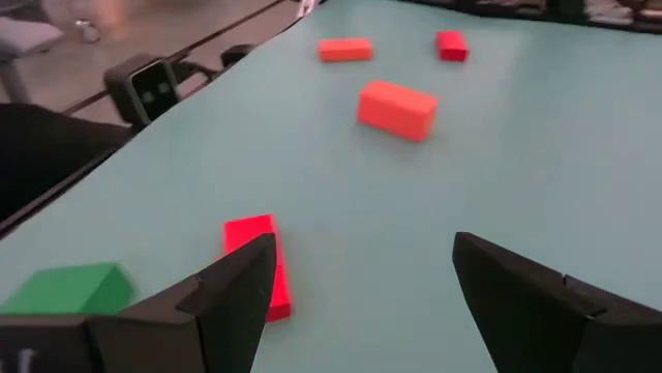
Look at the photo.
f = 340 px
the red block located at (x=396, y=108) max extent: 6.1 centimeters
